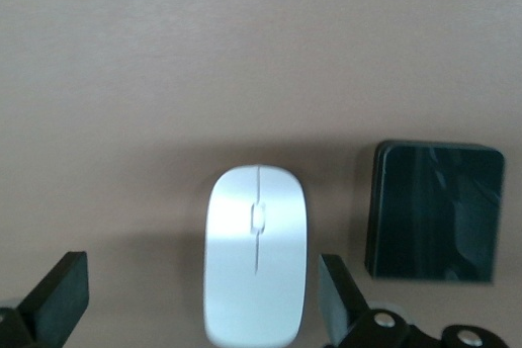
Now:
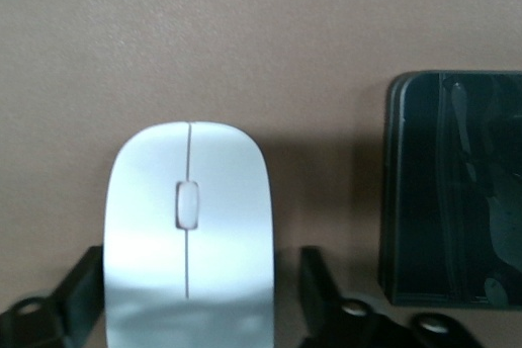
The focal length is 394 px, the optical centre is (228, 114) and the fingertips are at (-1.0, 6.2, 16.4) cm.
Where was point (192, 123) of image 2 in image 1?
[259, 167]
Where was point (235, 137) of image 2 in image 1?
[286, 177]
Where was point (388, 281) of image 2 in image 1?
[371, 263]
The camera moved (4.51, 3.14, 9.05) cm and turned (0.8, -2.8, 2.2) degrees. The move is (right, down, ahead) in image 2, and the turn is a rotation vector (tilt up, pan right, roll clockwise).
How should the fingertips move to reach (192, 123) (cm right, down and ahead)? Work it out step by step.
Match in image 1: (259, 167)
Lens distortion: small
Without the rotation = (259, 167) rotated by (-0.8, 2.8, -2.2) degrees = (281, 171)
Shift in x = 281 − 192 = 89 px
Pixels from centre = 281 − 228 = 53 px
Depth = (focal length × move right − pixels from centre × move ahead) / shift = (394 × 4.51 − 53 × 9.05) / 89 = (1776.94 − 479.65) / 89 = 1297.29 / 89 = 14.6 cm
Right of the camera = (x − centre x) × depth / focal length = (192 − 228) × 14.6 / 394 = -1.3 cm
Down from the camera = (y − centre y) × depth / focal length = (123 − 114) × 14.6 / 394 = 0.3 cm
Offset = (right, down, depth) − fingertips = (-1.3, 0.3, 14.6) − (-1.0, 6.2, 16.4) = (-0.3, -5.9, -1.8) cm
If I closed now, would that point be between the fingertips? no
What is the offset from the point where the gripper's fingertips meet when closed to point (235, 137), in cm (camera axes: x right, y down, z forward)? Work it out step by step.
Match in image 1: (286, 177)
Lens distortion: small
Without the rotation = (286, 177) rotated by (-0.8, 2.8, -2.2) degrees = (309, 181)
Shift in x = 309 − 235 = 74 px
Pixels from centre = 309 − 228 = 81 px
Depth = (focal length × move right − pixels from centre × move ahead) / shift = (394 × 4.51 − 81 × 9.05) / 74 = (1776.94 − 733.05) / 74 = 1043.89 / 74 = 14.1 cm
Right of the camera = (x − centre x) × depth / focal length = (235 − 228) × 14.1 / 394 = 0.3 cm
Down from the camera = (y − centre y) × depth / focal length = (137 − 114) × 14.1 / 394 = 0.8 cm
Offset = (right, down, depth) − fingertips = (0.3, 0.8, 14.1) − (-1.0, 6.2, 16.4) = (1.3, -5.4, -2.3) cm
If I closed now, would that point be between the fingertips? no
